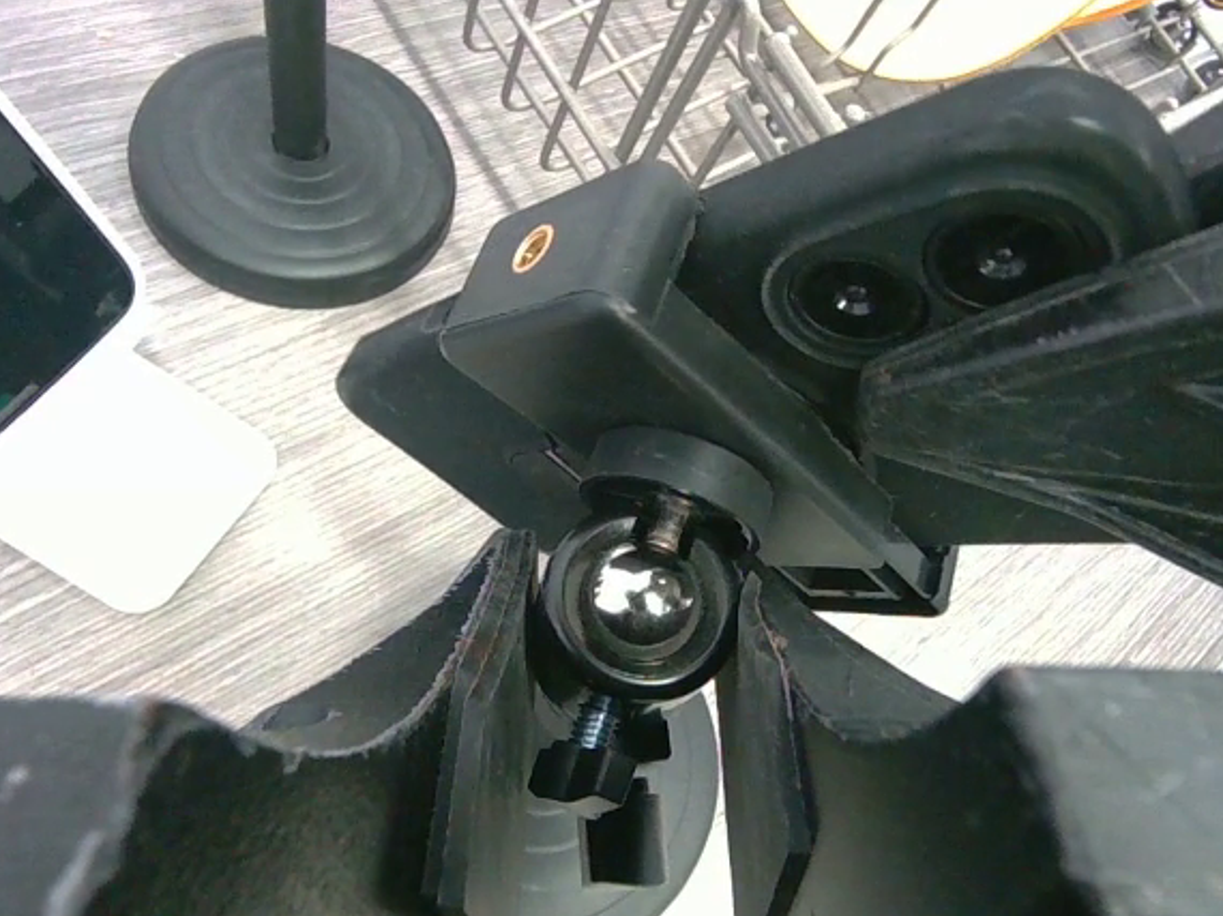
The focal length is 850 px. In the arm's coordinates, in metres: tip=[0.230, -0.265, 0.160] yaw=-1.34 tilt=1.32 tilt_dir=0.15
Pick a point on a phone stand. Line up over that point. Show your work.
Phone stand: pixel (674, 473)
Going straight down, the gripper lands at: (626, 562)
Offset right in the picture ≈ -0.008 m (measured parallel to the ground, though from here the point appears right of the landing spot)
Offset up in the picture ≈ -0.001 m
Picture right, in the arm's axes = (cos(yaw), sin(yaw)) = (cos(-1.34), sin(-1.34)) = (0.229, -0.973)
Picture up, in the arm's axes = (-sin(yaw), cos(yaw)) = (0.973, 0.229)
Move = offset right · picture right + offset up · picture up = -0.008 · (0.229, -0.973) + (-0.001) · (0.973, 0.229) = (-0.003, 0.008) m
Target = tip + move = (0.230, -0.265) + (-0.003, 0.008) = (0.227, -0.257) m
Length of the move = √((-0.003)² + 0.008²) = 0.009 m
Lined up already (within 0.02 m)? 0.009 < 0.02, so yes
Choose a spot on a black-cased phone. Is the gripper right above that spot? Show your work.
Black-cased phone: pixel (934, 260)
Going straight down, the gripper lands at: (626, 562)
Offset right in the picture ≈ 0.009 m
Offset up in the picture ≈ 0.012 m
Picture right, in the arm's axes = (cos(yaw), sin(yaw)) = (cos(-1.34), sin(-1.34)) = (0.229, -0.973)
Picture up, in the arm's axes = (-sin(yaw), cos(yaw)) = (0.973, 0.229)
Move = offset right · picture right + offset up · picture up = 0.009 · (0.229, -0.973) + 0.012 · (0.973, 0.229) = (0.014, -0.006) m
Target = tip + move = (0.230, -0.265) + (0.014, -0.006) = (0.244, -0.271) m
Length of the move = √(0.014² + (-0.006)²) = 0.015 m
Lined up (within 0.02 m)? 0.015 < 0.02, so yes
